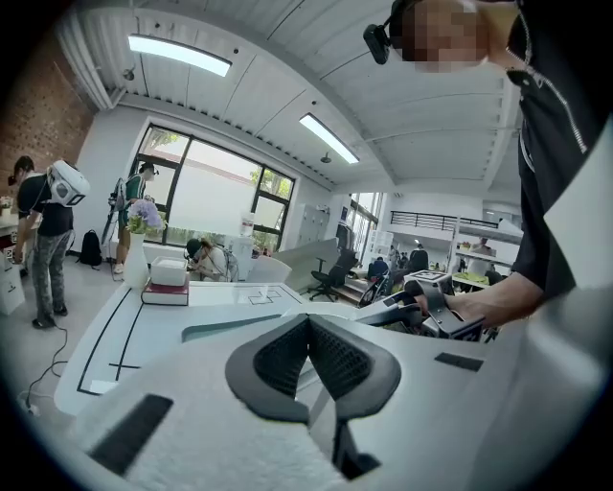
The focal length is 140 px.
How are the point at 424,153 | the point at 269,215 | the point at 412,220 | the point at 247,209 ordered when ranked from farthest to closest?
the point at 412,220 → the point at 269,215 → the point at 247,209 → the point at 424,153

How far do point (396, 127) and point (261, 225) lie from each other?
131.86 inches

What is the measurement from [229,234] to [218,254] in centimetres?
164.5

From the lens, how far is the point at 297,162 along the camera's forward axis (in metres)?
3.317

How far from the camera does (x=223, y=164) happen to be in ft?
8.742

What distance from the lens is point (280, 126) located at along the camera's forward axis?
7.071 feet

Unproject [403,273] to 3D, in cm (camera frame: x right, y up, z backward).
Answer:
(90.5, -27.5, -118.7)

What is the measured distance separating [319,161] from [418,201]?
5220mm

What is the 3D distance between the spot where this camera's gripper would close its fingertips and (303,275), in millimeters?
2920

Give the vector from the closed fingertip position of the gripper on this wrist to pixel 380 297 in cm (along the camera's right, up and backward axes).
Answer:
(65.1, -42.2, -105.1)

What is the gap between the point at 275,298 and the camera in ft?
2.190

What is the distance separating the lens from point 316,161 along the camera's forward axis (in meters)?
3.201

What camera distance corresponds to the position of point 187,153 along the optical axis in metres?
2.111

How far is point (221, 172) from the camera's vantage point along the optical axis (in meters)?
2.675

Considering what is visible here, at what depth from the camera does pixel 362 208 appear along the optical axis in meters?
5.125

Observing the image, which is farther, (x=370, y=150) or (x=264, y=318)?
(x=370, y=150)

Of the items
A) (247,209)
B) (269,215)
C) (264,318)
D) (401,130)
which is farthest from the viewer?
(269,215)

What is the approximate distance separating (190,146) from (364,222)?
586.0cm

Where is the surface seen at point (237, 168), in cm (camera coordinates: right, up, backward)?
(-156.2, 171.4, -286.5)

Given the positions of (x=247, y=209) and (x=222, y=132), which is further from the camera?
(x=247, y=209)

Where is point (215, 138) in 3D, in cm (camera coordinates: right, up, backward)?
(-181.1, 209.8, -221.0)

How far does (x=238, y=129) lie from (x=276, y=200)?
1854mm

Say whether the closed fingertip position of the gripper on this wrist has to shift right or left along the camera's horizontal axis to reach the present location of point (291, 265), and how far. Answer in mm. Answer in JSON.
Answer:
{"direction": "left", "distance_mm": 311}

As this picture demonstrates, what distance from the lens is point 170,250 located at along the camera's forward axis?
80.18 inches

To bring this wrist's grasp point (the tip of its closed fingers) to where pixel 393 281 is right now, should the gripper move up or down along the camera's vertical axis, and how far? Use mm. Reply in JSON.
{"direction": "down", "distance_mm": 288}

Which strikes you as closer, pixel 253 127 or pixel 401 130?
pixel 401 130

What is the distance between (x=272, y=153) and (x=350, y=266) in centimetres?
293.3
